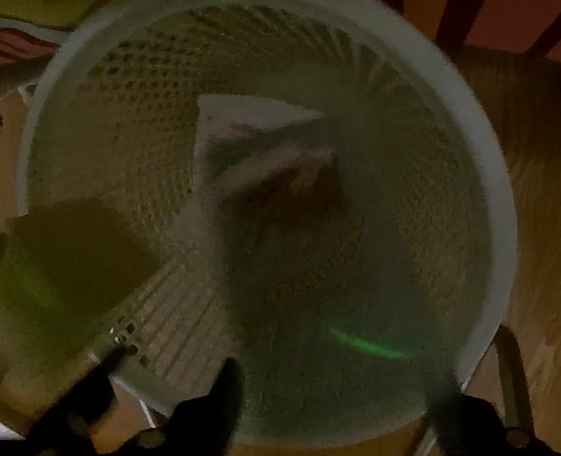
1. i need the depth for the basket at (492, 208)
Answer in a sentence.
The basket at (492, 208) lies at roughly 11.5 centimeters from the camera.
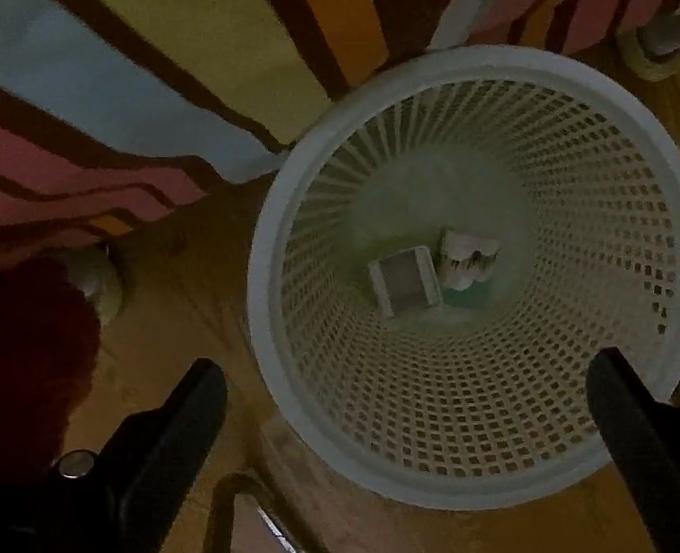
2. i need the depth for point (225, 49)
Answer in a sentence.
Point (225, 49) lies at roughly 12.2 centimeters from the camera.
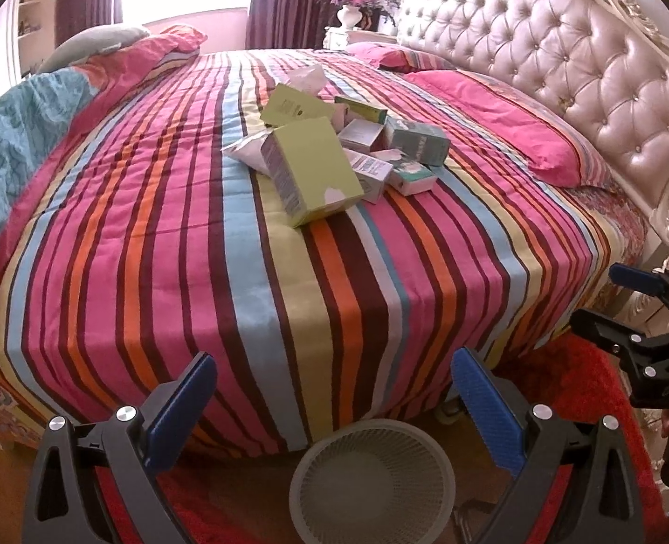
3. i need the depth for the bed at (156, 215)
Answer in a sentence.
The bed at (156, 215) lies at roughly 24.4 centimeters from the camera.
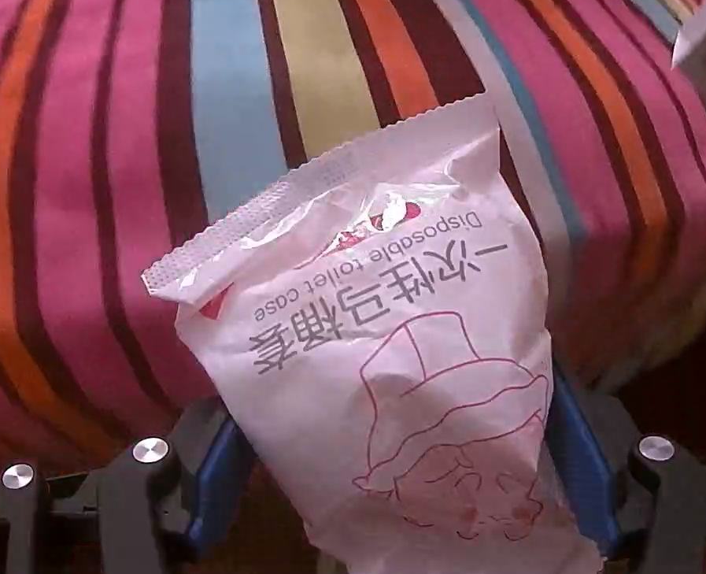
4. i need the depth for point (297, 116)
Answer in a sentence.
Point (297, 116) lies at roughly 16.9 centimeters from the camera.
